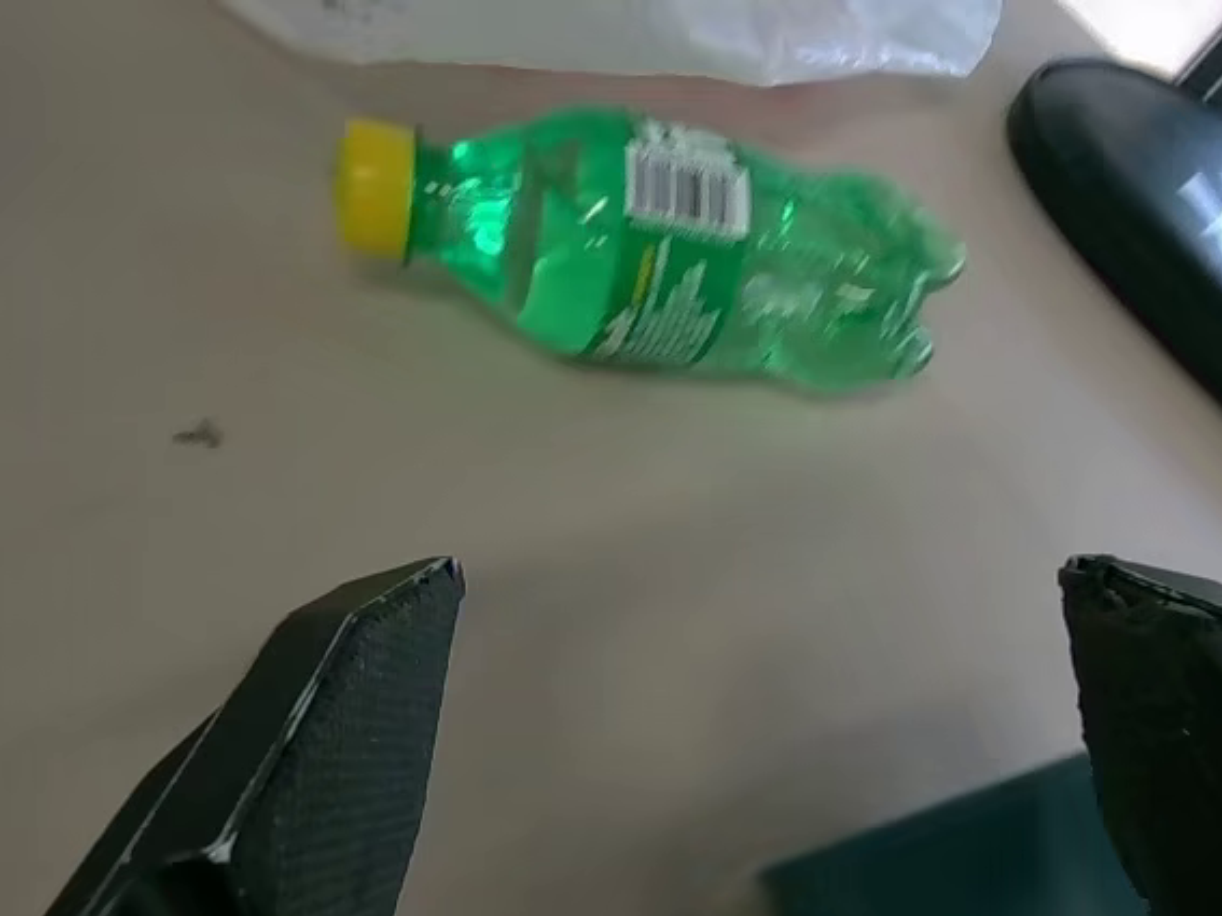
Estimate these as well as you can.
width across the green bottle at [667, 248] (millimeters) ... 60
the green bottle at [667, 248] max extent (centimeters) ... 15
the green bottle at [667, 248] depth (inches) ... 8
